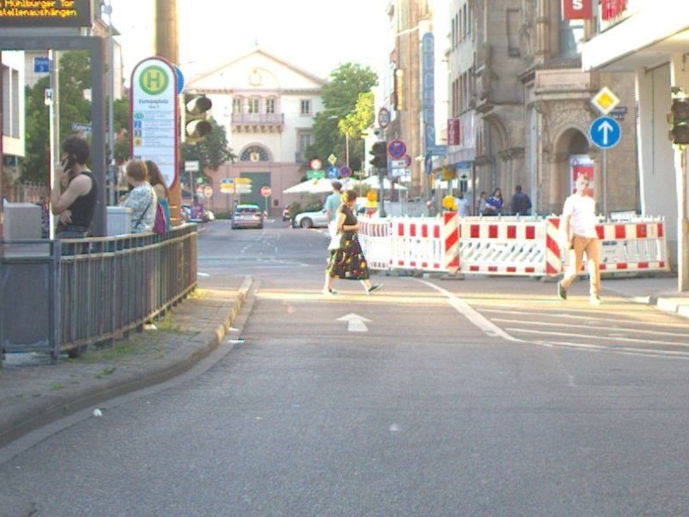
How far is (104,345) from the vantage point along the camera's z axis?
24542mm

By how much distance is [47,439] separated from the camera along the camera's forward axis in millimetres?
18016

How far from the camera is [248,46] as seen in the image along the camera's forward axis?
46.6 meters

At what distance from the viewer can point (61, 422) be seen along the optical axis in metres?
19.1

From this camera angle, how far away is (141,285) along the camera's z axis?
26.0 metres

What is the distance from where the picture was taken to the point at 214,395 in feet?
72.9

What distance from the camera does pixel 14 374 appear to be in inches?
856

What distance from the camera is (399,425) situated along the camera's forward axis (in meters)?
19.6

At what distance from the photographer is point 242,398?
2174 cm
